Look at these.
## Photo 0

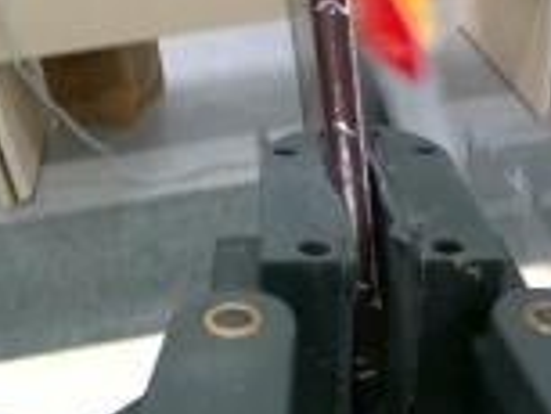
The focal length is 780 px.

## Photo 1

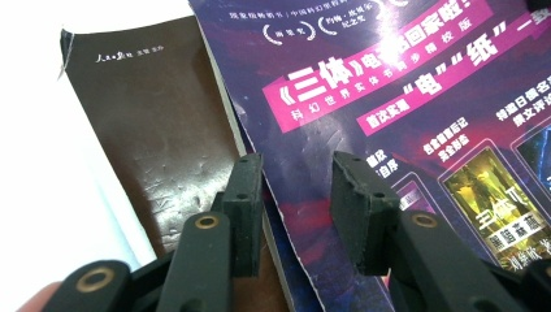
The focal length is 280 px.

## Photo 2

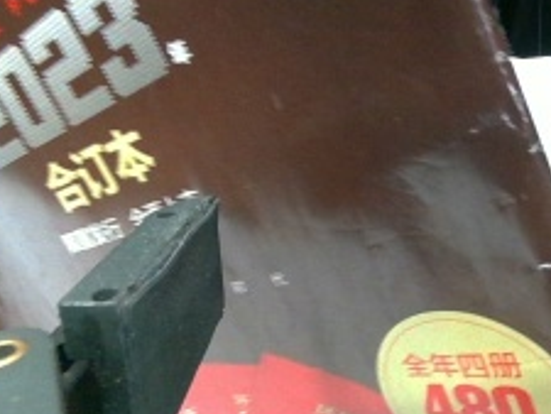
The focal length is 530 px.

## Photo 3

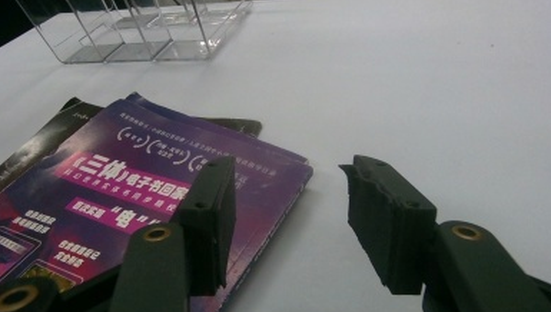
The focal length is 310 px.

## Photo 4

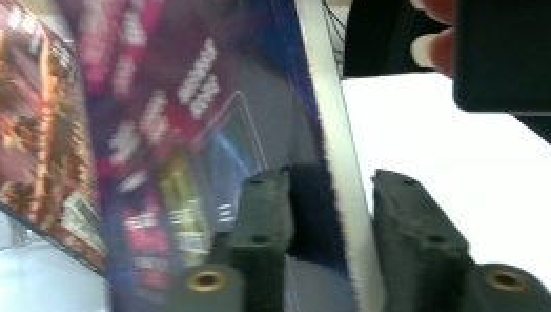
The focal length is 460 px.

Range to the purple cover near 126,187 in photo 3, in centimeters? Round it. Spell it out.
twenty-two centimetres
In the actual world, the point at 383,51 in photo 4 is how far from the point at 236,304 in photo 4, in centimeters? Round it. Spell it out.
one hundred sixty-one centimetres
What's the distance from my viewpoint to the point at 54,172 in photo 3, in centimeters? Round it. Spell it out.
twenty-four centimetres
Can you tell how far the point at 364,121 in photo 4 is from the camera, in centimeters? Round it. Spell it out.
fifty centimetres
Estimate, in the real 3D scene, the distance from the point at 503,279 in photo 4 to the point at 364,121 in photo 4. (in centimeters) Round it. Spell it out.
forty-three centimetres
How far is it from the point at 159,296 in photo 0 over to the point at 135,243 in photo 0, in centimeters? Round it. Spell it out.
seventeen centimetres
